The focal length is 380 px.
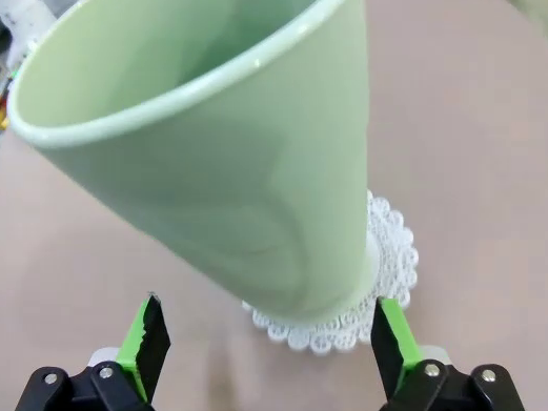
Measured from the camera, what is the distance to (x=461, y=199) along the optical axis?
19.7 cm

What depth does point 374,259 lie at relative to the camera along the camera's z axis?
0.19 metres

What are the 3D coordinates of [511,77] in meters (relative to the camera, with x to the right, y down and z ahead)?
(0.176, -0.094, 0.232)

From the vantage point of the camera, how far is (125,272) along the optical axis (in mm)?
232

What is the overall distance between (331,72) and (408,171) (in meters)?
0.17

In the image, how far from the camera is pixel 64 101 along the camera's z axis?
0.09 m

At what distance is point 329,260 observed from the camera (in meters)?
0.12

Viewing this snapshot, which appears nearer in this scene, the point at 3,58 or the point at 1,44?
the point at 3,58

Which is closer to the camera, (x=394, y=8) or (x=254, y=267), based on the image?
(x=254, y=267)

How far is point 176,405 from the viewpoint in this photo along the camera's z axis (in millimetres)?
179

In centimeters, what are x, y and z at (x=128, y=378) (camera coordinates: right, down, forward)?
(-3.9, 4.8, 9.2)

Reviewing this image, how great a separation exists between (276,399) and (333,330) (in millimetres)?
45

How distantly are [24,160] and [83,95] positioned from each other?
0.32 metres

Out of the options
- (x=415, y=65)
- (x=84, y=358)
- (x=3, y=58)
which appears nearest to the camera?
(x=84, y=358)

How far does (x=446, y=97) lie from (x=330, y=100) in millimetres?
212

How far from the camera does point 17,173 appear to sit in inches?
13.12

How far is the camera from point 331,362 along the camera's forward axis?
0.17 metres

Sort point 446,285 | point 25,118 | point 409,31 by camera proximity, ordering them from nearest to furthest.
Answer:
point 25,118, point 446,285, point 409,31

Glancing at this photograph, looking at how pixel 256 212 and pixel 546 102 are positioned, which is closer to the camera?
pixel 256 212

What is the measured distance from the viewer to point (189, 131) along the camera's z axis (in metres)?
0.05

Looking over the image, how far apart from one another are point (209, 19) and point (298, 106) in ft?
0.25

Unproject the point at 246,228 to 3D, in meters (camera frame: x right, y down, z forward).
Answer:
(-0.006, 0.005, 0.083)

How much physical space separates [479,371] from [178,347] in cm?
15.8
